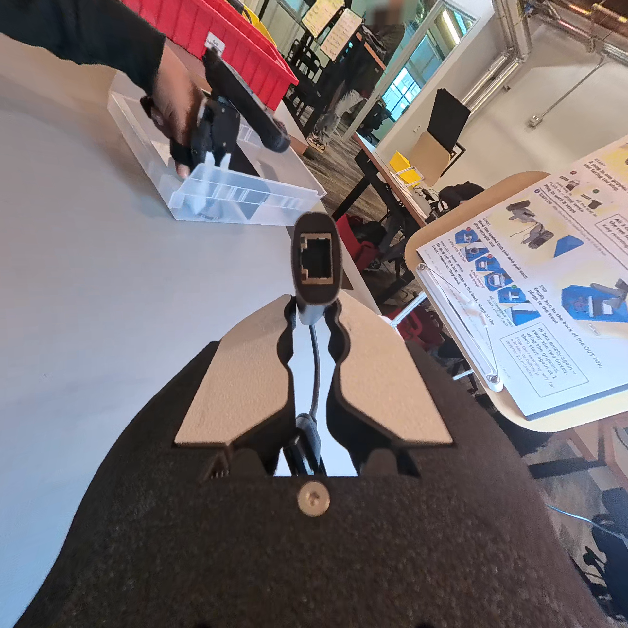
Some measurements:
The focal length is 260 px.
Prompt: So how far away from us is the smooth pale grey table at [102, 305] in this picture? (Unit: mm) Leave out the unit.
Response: 258

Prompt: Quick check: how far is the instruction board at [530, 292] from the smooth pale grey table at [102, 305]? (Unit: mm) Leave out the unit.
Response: 514

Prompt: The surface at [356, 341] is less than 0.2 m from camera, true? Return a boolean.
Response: True

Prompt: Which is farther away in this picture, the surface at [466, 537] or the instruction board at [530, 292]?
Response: instruction board at [530, 292]

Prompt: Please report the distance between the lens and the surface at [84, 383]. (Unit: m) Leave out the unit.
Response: 0.216

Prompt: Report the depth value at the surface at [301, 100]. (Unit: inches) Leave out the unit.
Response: 127.2

